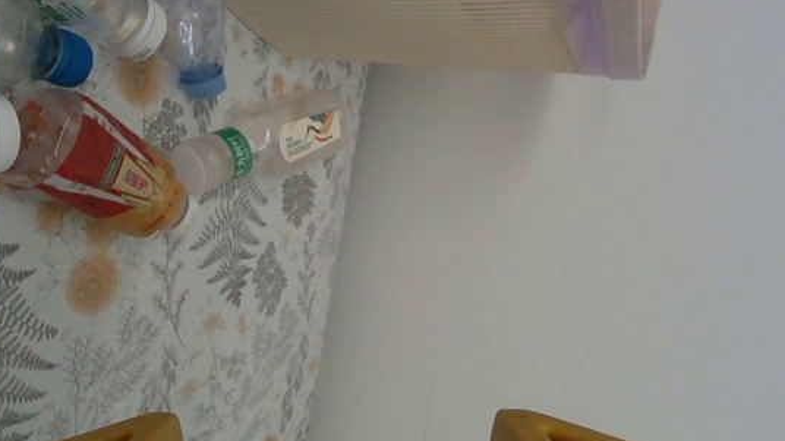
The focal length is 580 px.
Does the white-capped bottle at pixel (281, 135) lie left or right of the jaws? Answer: left
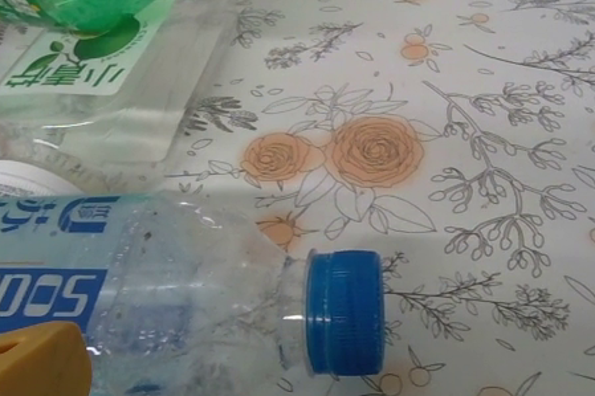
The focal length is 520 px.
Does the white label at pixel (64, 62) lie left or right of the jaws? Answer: left
